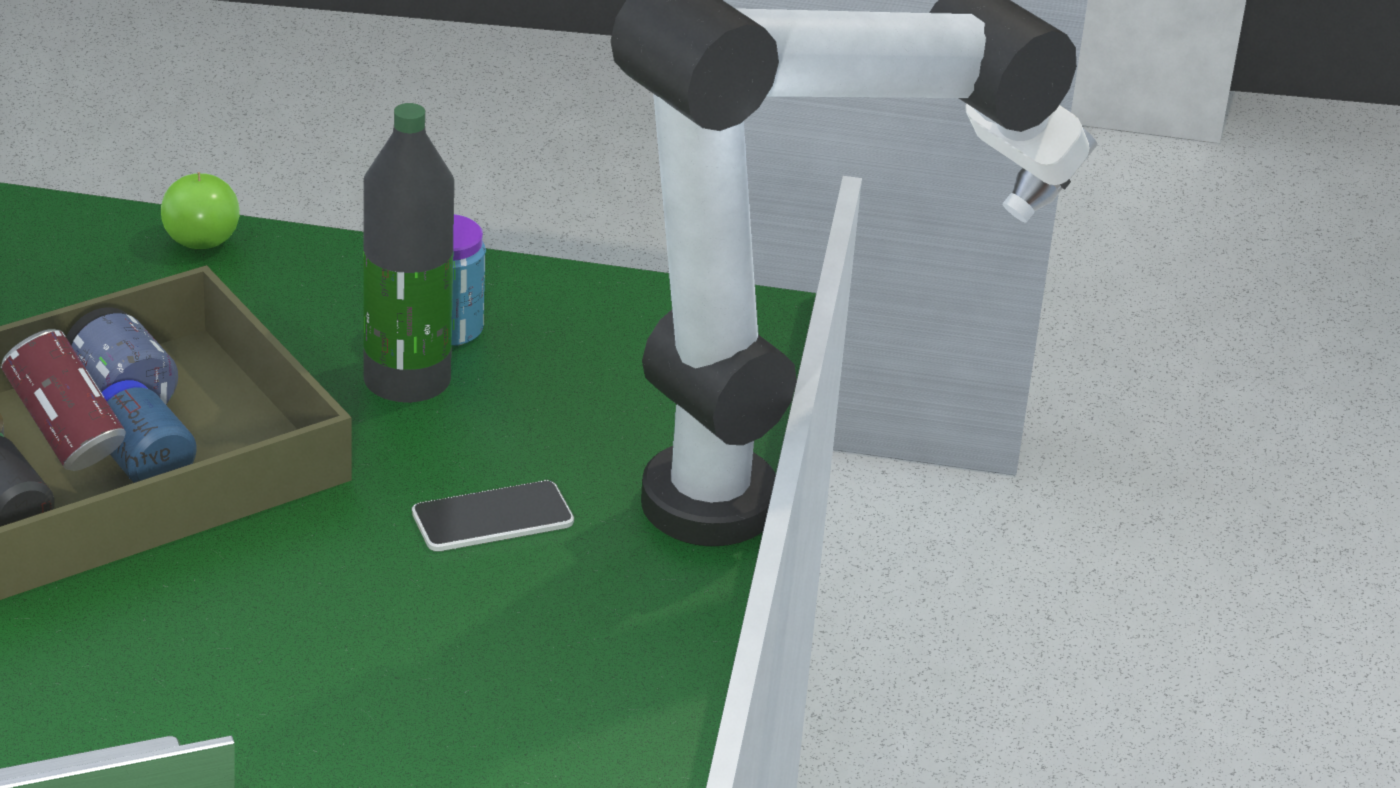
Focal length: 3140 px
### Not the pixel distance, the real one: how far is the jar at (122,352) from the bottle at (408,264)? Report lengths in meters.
It's about 0.29 metres.

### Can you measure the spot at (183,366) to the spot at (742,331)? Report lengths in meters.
The distance is about 0.63 metres.

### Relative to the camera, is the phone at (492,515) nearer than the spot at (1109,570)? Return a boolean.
true

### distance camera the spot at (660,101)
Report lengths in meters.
It's about 2.70 metres away.

